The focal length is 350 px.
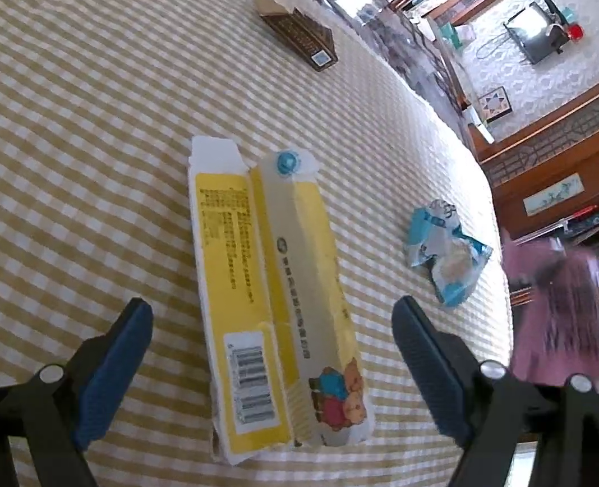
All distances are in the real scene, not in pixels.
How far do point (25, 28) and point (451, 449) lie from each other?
39.7cm

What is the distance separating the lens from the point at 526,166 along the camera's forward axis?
83.88 inches

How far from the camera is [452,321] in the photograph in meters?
0.272

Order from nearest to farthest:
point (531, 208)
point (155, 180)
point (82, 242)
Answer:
1. point (82, 242)
2. point (155, 180)
3. point (531, 208)

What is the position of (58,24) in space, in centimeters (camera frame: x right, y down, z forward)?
(-12.6, -11.2, 12.0)

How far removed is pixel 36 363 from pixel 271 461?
0.346 ft

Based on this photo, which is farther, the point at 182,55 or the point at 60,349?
the point at 182,55

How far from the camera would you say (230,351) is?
0.115 metres

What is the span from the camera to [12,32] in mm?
102

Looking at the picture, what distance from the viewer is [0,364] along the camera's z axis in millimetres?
79

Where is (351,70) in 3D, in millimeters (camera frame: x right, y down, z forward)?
(52, -164, 301)

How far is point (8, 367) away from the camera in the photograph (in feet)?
0.264

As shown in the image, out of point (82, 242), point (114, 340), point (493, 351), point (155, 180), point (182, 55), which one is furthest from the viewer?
point (493, 351)

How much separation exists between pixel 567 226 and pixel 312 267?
2342 mm

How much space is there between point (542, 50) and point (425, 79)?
2956 mm

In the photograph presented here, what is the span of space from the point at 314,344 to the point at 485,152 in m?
2.906

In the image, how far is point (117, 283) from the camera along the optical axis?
0.387 feet

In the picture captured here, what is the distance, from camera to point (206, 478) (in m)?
0.113

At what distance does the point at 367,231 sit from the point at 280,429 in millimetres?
145

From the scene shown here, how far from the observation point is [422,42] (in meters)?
0.580

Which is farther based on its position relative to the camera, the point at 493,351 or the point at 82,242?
the point at 493,351

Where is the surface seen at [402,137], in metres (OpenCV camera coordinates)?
(0.103, -0.102, 0.319)
